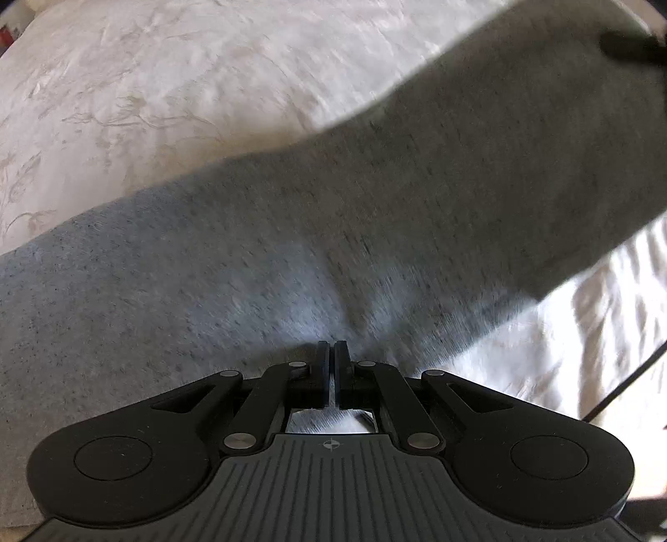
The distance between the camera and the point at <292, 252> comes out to 164 millimetres.
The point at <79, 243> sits 160 millimetres from the camera.
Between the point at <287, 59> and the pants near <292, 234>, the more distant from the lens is the point at <287, 59>.
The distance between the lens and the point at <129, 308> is 146 millimetres.
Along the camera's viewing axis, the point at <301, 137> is 197 millimetres out.
